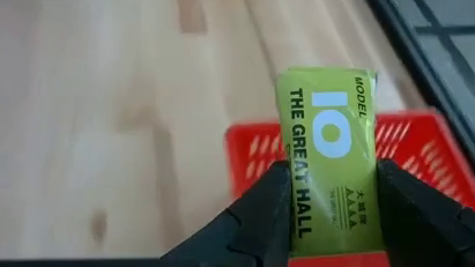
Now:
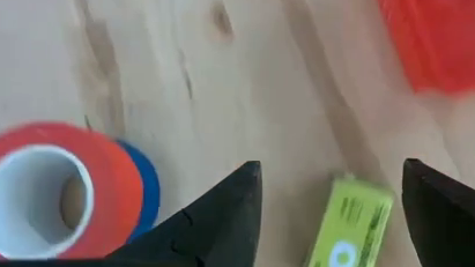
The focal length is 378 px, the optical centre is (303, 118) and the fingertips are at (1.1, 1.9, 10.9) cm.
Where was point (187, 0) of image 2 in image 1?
[71, 206]
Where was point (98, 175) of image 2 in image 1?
out of view
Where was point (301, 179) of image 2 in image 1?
out of view
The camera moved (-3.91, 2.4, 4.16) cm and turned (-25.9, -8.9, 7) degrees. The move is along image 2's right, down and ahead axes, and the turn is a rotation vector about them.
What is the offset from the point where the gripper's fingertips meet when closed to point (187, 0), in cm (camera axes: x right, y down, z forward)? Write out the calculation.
Same point in image 1: (71, 206)
Lens distortion: small
With the camera's turn undone = (71, 206) rotated by (25.9, 8.9, -7) degrees = (150, 54)
Shift in y = 54 - 0 = 54 px
Pixels from centre = 54 - 118 = -64 px
Depth = (focal length * move down - pixels from centre * move ahead) / shift = (378 * 2.4 - (-64) * 4.16) / 54 = (907.2 - (-266.24)) / 54 = 1173.44 / 54 = 21.7 cm
Right of the camera = (x - centre x) * depth / focal length = (187 - 303) * 21.7 / 378 = -6.7 cm
Down from the camera = (y - centre y) * depth / focal length = (0 - 118) * 21.7 / 378 = -6.8 cm
Offset = (right, down, depth) - fingertips = (-6.7, -6.8, 21.7) - (1.1, 1.9, 10.9) = (-7.8, -8.7, 10.8) cm
Would the fingertips close on that exact spot? no
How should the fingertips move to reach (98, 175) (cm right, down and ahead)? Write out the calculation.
Same point in image 1: out of view, so can't triangulate
Depth by eye ~ 14.5 cm
Right of the camera = (x - centre x) * depth / focal length = (98 - 303) * 14.5 / 378 = -7.9 cm
Down from the camera = (y - centre y) * depth / focal length = (175 - 118) * 14.5 / 378 = 2.2 cm
Offset = (right, down, depth) - fingertips = (-7.9, 2.2, 14.5) - (1.1, 1.9, 10.9) = (-9.0, 0.3, 3.6) cm
Would the fingertips close on that exact spot? no
